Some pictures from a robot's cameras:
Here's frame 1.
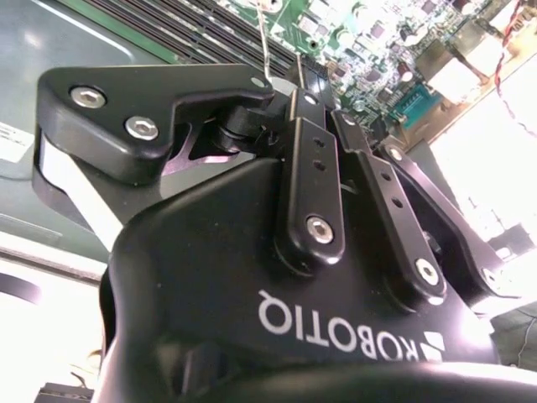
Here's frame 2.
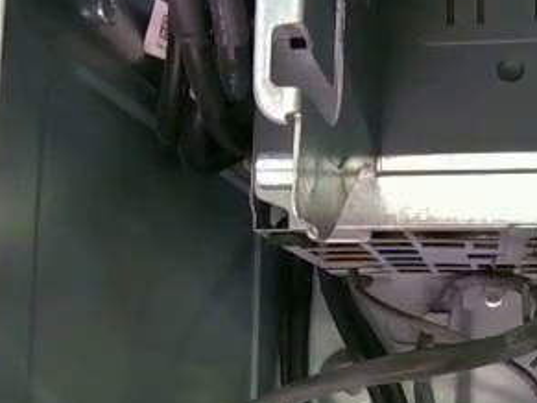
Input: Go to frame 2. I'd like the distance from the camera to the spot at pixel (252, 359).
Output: 0.234 m
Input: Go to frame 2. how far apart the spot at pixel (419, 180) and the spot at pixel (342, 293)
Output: 0.101 m
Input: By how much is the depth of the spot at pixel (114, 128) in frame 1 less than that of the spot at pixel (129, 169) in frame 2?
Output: 0.100 m
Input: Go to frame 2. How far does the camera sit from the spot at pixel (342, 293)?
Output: 0.252 m
